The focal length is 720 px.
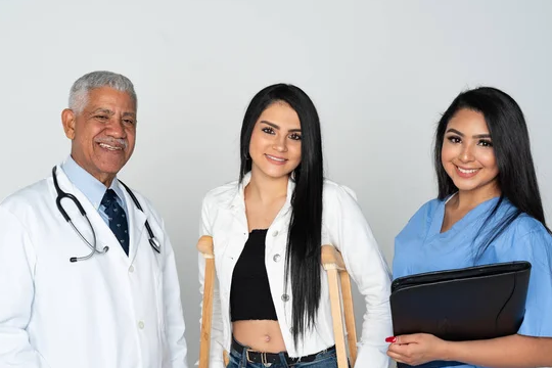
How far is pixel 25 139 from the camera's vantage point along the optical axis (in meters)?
4.73

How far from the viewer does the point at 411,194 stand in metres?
4.98

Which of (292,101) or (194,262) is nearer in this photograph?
(292,101)

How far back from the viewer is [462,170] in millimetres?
2886

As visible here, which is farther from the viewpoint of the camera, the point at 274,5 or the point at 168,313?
the point at 274,5

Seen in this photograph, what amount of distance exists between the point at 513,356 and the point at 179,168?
283cm

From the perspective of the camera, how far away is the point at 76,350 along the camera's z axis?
2.71m

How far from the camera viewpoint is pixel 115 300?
2824 mm

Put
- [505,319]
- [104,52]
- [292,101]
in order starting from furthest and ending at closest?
[104,52] → [292,101] → [505,319]

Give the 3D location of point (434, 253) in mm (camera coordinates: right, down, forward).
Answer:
(640, 278, 2921)

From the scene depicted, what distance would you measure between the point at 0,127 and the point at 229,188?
6.87 feet

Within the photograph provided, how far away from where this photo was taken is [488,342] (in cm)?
264

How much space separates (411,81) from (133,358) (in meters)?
2.93

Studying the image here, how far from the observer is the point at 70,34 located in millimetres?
4744

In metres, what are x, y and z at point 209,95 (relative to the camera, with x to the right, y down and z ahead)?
(-0.45, -0.60, 4.90)

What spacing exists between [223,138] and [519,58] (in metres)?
2.11

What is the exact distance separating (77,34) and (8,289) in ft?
8.41

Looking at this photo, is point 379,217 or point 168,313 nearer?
point 168,313

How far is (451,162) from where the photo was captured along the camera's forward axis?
9.59 feet

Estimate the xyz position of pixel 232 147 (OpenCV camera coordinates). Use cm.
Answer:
(-30, -25, 494)

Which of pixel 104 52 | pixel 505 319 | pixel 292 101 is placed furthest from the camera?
pixel 104 52

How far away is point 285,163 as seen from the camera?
10.2 ft

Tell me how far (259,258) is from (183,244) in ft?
6.18
